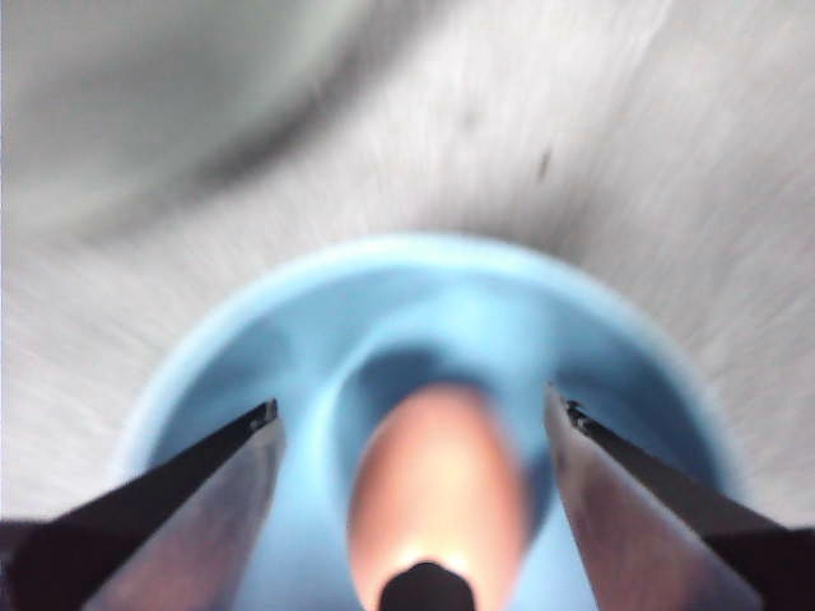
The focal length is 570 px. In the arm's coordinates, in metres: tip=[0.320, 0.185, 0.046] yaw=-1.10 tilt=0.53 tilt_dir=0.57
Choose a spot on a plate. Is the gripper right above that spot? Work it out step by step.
Plate: pixel (255, 368)
Going straight down, the gripper lands at: (417, 414)
Error right in the picture ≈ -0.034 m
Error up in the picture ≈ 0.010 m
Picture right, in the arm's axes = (cos(yaw), sin(yaw)) = (cos(-1.10), sin(-1.10)) = (0.454, -0.891)
Picture up, in the arm's axes = (-sin(yaw), cos(yaw)) = (0.891, 0.454)
Move = error right × picture right + error up × picture up = -0.034 × (0.454, -0.891) + 0.010 × (0.891, 0.454) = (-0.007, 0.035) m
Target = tip + move = (0.320, 0.185) + (-0.007, 0.035) = (0.313, 0.220) m
Length of the move = √((-0.007)² + 0.035²) = 0.036 m
Lined up (within 0.02 m)? 0.036 ≥ 0.02, so no
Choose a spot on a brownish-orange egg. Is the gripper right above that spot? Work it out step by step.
Brownish-orange egg: pixel (441, 485)
Going straight down, the gripper lands at: (417, 414)
Error right in the picture ≈ 0.006 m
Error up in the picture ≈ -0.014 m
Picture right, in the arm's axes = (cos(yaw), sin(yaw)) = (cos(-1.10), sin(-1.10)) = (0.454, -0.891)
Picture up, in the arm's axes = (-sin(yaw), cos(yaw)) = (0.891, 0.454)
Move = error right × picture right + error up × picture up = 0.006 × (0.454, -0.891) + (-0.014) × (0.891, 0.454) = (-0.010, -0.012) m
Target = tip + move = (0.320, 0.185) + (-0.010, -0.012) = (0.310, 0.173) m
Length of the move = √((-0.010)² + (-0.012)²) = 0.016 m
Lined up (within 0.02 m)? 0.016 < 0.02, so yes
